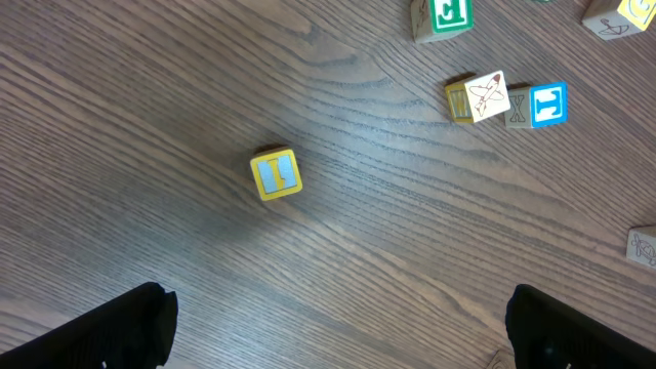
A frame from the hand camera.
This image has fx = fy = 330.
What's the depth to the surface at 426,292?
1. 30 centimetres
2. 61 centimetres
1.
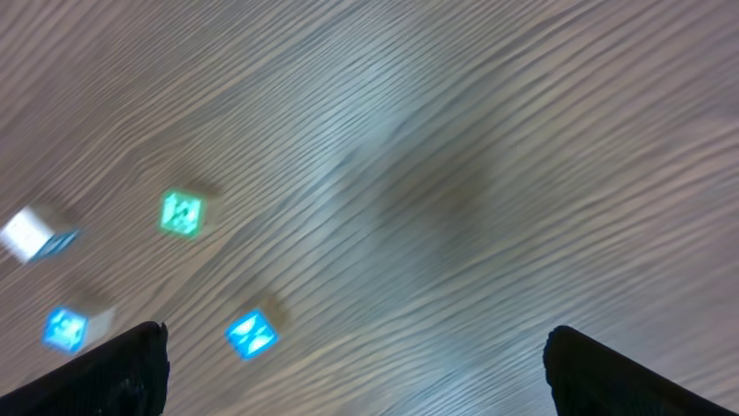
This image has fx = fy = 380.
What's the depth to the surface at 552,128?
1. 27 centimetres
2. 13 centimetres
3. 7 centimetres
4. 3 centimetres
1.
